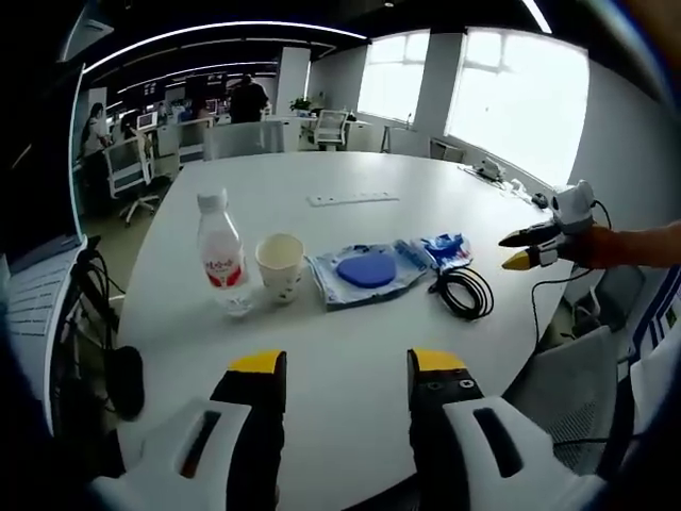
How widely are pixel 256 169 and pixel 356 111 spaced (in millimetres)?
4325

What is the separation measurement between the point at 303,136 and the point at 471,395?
393.4 centimetres

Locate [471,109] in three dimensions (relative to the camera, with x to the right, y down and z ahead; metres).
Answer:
(1.579, -1.835, 2.094)

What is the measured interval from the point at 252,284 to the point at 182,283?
0.429ft

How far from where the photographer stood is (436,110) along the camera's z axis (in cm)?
250.0

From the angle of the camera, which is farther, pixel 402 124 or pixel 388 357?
pixel 402 124

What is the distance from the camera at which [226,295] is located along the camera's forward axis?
0.25 metres

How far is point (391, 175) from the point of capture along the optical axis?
89.7 centimetres

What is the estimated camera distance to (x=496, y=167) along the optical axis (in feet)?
4.57

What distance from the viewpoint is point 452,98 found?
7.259ft

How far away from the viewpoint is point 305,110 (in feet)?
10.21

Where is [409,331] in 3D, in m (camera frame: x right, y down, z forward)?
(0.090, 0.113, 0.305)

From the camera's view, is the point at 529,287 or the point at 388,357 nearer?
the point at 388,357

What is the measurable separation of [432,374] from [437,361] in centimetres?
1.1

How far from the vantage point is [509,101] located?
162.4 centimetres

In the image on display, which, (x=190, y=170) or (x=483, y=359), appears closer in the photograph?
(x=483, y=359)

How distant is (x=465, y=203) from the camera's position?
0.79 meters
